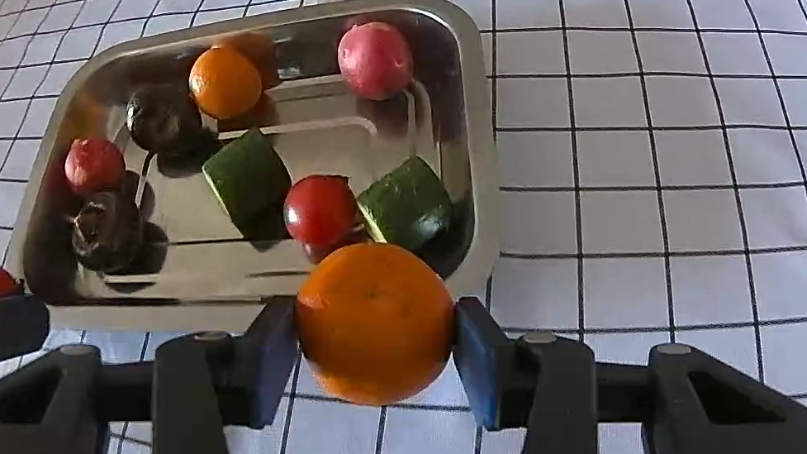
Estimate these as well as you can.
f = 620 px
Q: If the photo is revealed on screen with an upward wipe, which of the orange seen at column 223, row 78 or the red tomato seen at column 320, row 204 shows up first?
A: the red tomato
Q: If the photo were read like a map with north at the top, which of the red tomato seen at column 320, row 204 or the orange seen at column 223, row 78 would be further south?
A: the red tomato
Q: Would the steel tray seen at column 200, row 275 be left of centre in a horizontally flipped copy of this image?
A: no
